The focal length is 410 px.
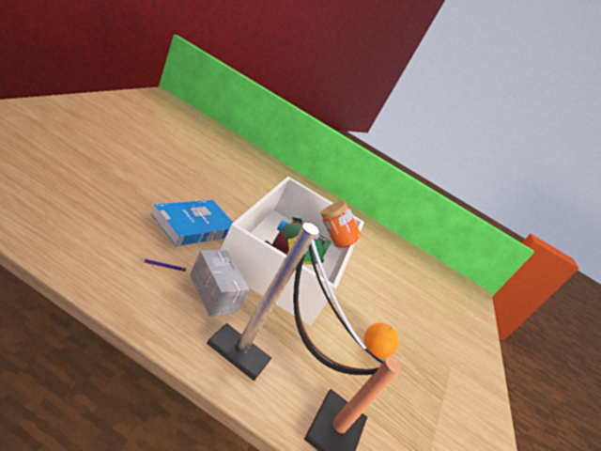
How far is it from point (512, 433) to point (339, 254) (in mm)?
607

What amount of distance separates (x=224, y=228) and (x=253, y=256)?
6.31 inches

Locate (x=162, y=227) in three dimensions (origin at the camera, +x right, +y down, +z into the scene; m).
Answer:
(-0.321, 0.005, 0.949)

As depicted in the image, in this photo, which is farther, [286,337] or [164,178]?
[164,178]

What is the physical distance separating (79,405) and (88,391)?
51 mm

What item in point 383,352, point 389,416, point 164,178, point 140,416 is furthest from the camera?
point 140,416

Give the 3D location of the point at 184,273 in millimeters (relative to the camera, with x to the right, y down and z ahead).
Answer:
(-246, 103, 863)

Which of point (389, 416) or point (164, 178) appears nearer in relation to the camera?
point (389, 416)

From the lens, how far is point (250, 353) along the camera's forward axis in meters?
0.752

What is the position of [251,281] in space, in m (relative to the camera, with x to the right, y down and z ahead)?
(-0.111, 0.125, 0.912)

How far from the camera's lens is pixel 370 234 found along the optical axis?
56.43 inches

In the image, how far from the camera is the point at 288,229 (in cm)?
102.2

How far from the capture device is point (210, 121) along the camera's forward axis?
1.600 m

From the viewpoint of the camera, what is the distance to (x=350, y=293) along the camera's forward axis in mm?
1084

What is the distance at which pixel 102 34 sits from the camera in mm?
2459

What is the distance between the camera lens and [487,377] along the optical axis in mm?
1061

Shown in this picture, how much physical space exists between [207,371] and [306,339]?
7.14 inches

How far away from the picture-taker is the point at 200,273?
0.831 meters

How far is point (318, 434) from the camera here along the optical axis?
0.681 metres

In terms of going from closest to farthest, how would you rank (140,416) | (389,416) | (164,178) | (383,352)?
(389,416) → (383,352) → (164,178) → (140,416)

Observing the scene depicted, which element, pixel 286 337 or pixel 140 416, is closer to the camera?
pixel 286 337

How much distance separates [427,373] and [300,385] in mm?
362

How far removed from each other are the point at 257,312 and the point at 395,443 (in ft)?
1.195
